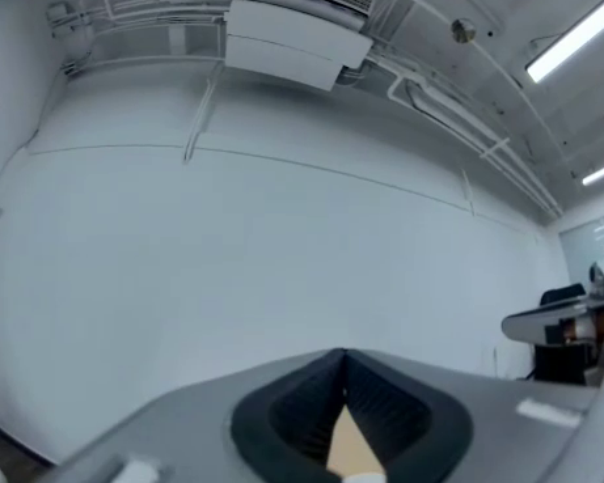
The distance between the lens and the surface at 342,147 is 141.6cm.
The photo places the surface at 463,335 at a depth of 109.4cm.
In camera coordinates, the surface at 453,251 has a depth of 133.5cm.
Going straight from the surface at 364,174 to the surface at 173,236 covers 126.9cm.
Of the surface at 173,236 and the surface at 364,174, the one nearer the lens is the surface at 173,236.
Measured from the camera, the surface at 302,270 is 102.2cm away.
